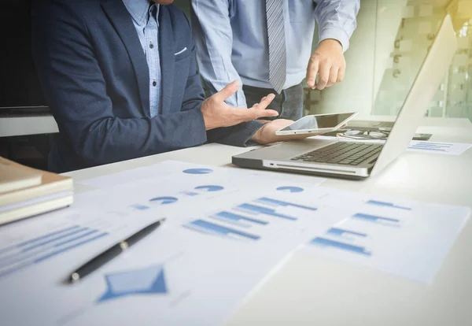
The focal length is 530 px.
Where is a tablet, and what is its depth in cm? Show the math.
Position in the image: (317, 124)
Endpoints: (275, 132), (356, 114)
Size in the image = sqrt((356 - 275)**2 + (132 - 114)**2) = 83 px
True size ~ 18.3 cm
Distance from the camera = focal length * true size / size in the image = 530 * 18.3 / 83 = 116.9 cm
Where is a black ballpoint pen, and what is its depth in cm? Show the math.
Position in the image: (111, 253)
Endpoints: (67, 281), (164, 219)
Size in the image = sqrt((164 - 67)**2 + (281 - 219)**2) = 115 px
True size ~ 12.3 cm
Distance from the camera = focal length * true size / size in the image = 530 * 12.3 / 115 = 56.7 cm
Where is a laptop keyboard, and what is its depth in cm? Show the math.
Position in the image: (341, 153)
Endpoints: (291, 159), (381, 150)
Size in the image = sqrt((381 - 291)**2 + (159 - 150)**2) = 90 px
True size ~ 16.7 cm
Distance from the camera = focal length * true size / size in the image = 530 * 16.7 / 90 = 98.3 cm
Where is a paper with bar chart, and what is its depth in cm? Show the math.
Position in the image: (393, 237)
Endpoints: (304, 246), (459, 231)
Size in the image = sqrt((459 - 304)**2 + (246 - 231)**2) = 156 px
True size ~ 18.2 cm
Distance from the camera = focal length * true size / size in the image = 530 * 18.2 / 156 = 61.8 cm
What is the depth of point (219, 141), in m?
1.305
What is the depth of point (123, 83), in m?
1.420
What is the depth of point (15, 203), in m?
0.662
